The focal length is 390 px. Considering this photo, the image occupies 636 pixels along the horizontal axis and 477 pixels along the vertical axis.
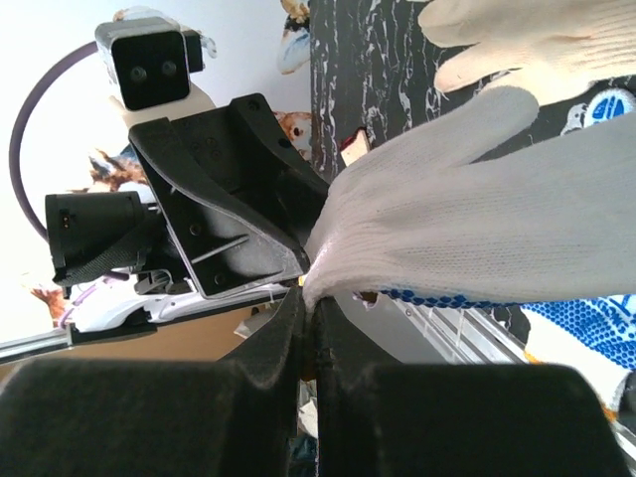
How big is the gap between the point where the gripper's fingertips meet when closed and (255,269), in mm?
46

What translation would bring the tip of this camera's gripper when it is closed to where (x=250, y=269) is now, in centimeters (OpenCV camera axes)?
(-3.0, -0.7, 3.9)

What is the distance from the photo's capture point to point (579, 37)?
0.787 feet

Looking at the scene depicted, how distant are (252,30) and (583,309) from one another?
2.227 ft

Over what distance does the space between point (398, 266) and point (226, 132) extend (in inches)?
5.61

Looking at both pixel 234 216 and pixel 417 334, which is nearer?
pixel 234 216

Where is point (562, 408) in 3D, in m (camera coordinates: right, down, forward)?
(0.020, 0.013, 0.031)

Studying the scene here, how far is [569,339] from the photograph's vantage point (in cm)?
28.4

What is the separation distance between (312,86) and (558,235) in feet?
2.146

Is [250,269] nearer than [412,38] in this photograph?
Yes

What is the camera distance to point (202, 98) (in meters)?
0.243

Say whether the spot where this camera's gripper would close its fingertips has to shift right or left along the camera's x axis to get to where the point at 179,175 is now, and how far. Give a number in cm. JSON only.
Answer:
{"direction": "left", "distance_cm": 6.4}

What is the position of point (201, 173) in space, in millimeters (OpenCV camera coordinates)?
(-58, -34, 191)

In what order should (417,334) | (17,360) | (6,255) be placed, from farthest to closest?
(17,360) → (6,255) → (417,334)

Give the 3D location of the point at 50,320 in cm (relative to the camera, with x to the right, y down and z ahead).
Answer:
(-55.3, 16.0, 79.3)

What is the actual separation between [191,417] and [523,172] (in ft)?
0.481

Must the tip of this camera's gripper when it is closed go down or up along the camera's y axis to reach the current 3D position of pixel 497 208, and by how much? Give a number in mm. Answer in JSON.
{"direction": "up", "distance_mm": 32}

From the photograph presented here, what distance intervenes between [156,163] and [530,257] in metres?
0.164

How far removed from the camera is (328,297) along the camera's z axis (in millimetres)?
125

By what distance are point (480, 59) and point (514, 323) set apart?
23.2 cm

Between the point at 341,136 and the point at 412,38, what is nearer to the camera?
the point at 412,38

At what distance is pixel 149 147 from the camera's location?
0.191m

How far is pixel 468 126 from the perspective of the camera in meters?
0.171

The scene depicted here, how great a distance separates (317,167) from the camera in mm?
763

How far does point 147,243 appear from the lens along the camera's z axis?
28.1 cm

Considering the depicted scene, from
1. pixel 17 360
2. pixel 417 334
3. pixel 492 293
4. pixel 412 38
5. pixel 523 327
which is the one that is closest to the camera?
pixel 492 293

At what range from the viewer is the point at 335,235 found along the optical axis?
0.150 m
